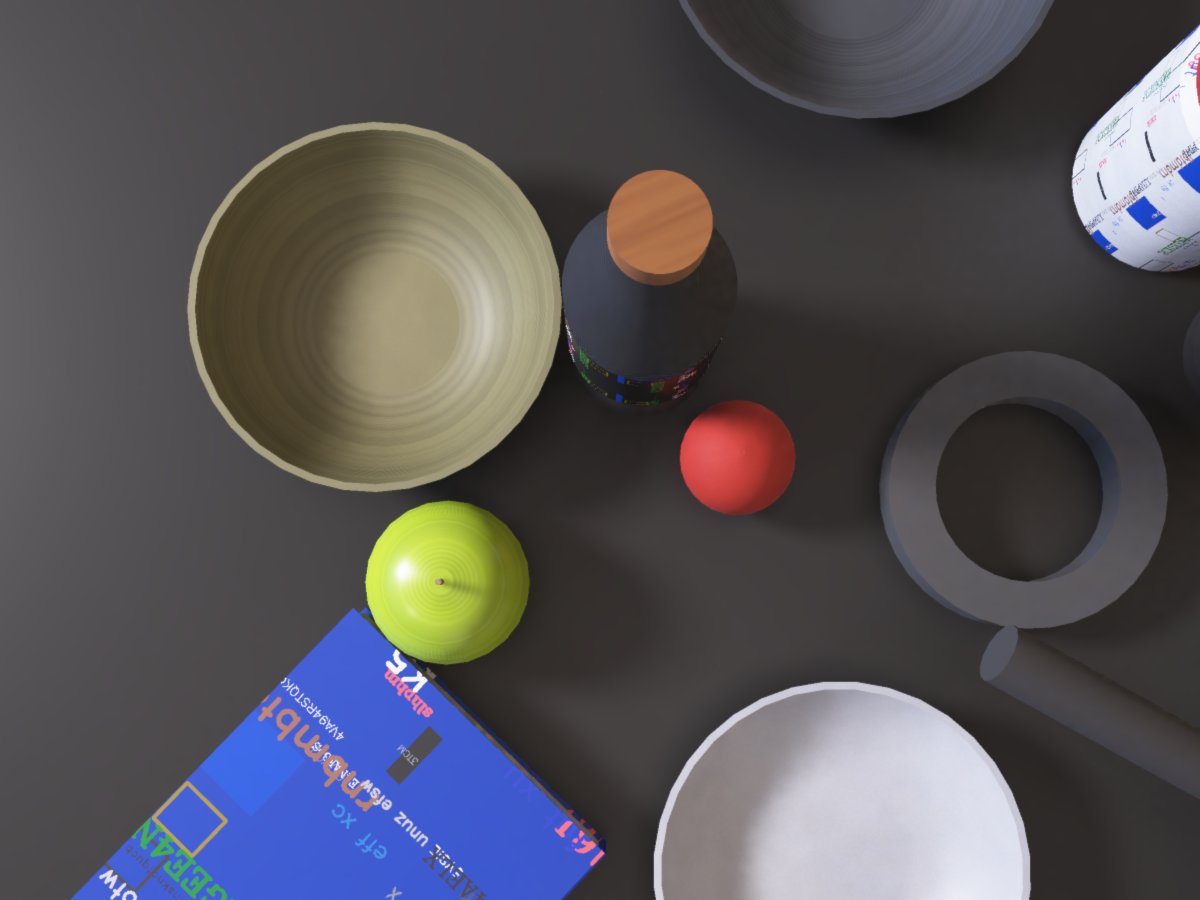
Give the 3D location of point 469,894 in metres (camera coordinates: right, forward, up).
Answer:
(-0.051, 0.628, -0.175)

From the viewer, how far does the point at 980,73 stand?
0.648 m

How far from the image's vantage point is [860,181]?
0.689m

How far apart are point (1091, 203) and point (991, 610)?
174 millimetres

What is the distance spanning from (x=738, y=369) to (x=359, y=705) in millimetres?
211

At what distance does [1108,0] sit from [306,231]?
361 millimetres

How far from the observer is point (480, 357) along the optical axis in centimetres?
67.6

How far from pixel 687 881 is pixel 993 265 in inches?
11.39

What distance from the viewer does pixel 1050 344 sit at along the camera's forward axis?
0.683 meters

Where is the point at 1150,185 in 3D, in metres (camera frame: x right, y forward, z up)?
(0.208, 0.604, 0.100)

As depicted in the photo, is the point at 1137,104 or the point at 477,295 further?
the point at 477,295

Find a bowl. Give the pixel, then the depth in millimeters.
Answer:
[374,307], 680 millimeters

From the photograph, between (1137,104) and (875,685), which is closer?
(1137,104)

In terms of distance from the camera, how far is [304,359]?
2.222 feet

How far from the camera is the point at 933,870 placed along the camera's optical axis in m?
0.659

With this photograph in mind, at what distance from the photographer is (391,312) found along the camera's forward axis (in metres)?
0.680

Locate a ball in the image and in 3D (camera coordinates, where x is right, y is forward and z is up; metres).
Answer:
[737, 457], at (0.054, 0.632, -0.003)

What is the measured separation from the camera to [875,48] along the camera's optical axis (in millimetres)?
690
